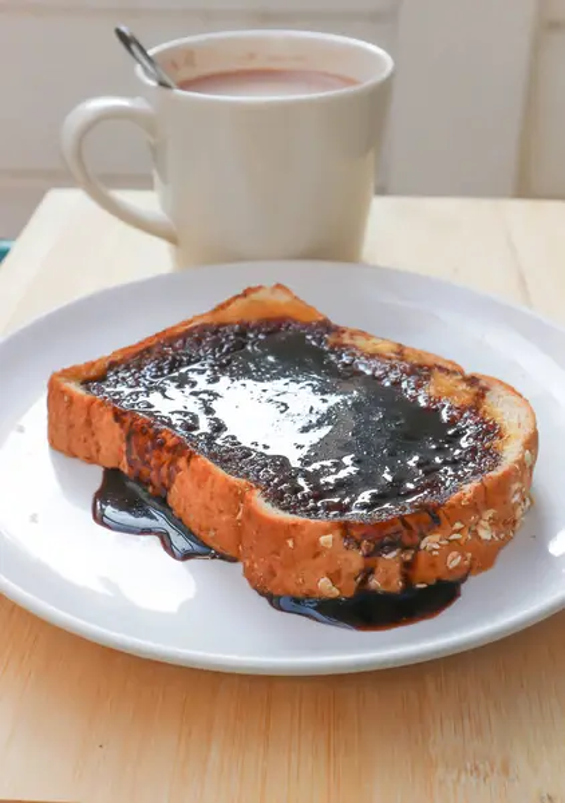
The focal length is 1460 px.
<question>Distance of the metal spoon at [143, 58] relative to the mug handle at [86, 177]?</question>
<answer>4.7 cm</answer>
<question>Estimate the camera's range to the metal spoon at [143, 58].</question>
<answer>51.7 cm</answer>
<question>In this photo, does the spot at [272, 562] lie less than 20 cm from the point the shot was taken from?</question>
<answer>no</answer>
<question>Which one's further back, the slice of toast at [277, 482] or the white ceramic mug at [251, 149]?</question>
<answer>the white ceramic mug</answer>
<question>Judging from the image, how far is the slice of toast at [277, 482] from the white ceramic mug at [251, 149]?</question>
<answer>15.4 cm</answer>
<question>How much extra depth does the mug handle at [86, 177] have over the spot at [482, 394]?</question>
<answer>9.5 cm</answer>
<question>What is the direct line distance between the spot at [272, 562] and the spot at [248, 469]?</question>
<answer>3.1 cm</answer>
